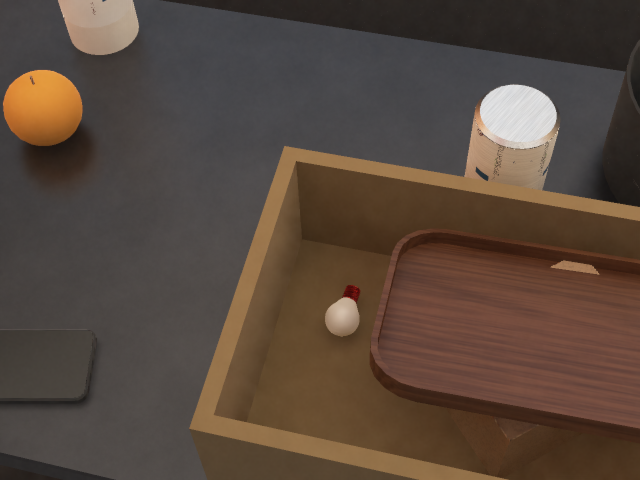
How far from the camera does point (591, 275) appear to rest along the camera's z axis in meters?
0.768

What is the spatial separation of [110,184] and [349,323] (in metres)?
0.291

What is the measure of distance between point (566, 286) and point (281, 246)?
0.767ft

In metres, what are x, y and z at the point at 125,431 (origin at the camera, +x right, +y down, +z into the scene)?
(-0.162, 0.159, 0.801)

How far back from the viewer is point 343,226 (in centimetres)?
86.5

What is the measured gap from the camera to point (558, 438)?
2.487 feet

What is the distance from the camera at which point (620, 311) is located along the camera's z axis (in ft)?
2.417

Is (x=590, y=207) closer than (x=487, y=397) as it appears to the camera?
No

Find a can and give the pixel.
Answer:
(513,136)

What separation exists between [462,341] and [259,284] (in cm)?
16.2

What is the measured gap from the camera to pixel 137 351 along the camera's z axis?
2.763ft

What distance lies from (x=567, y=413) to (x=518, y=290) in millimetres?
134

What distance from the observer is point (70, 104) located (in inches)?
36.90

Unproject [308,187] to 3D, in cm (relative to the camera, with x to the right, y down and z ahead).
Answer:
(-1.0, -4.5, 82.9)

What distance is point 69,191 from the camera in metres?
0.942

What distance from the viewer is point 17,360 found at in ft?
2.727

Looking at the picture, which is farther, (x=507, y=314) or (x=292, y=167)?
(x=292, y=167)

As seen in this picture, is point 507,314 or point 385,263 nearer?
point 507,314
